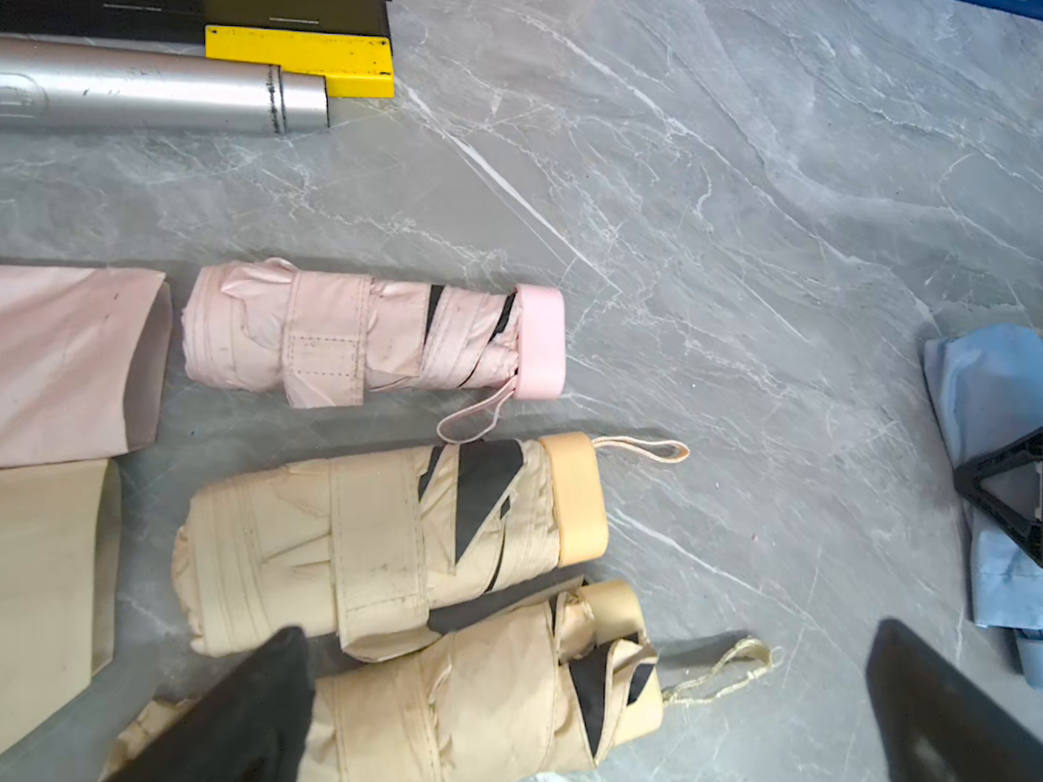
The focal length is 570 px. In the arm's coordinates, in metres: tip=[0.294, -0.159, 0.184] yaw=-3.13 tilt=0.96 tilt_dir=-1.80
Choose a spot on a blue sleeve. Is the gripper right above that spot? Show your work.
Blue sleeve: at (996, 380)
Going straight down, the gripper lands at: (481, 638)
Gap right in the image ≈ 0.303 m
Gap up in the image ≈ 0.130 m
Image right, in the arm's axes = (cos(yaw), sin(yaw)) = (cos(-3.13), sin(-3.13)) = (-1.000, -0.012)
Image up, in the arm's axes = (-sin(yaw), cos(yaw)) = (0.012, -1.000)
Move = gap right · image right + gap up · image up = 0.303 · (-1.000, -0.012) + 0.130 · (0.012, -1.000) = (-0.301, -0.134) m
New position = tip + move = (0.294, -0.159) + (-0.301, -0.134) = (-0.007, -0.293) m
Length of the move = √((-0.301)² + (-0.134)²) = 0.329 m
Lined up (within 0.02 m)? 0.329 ≥ 0.02, so no
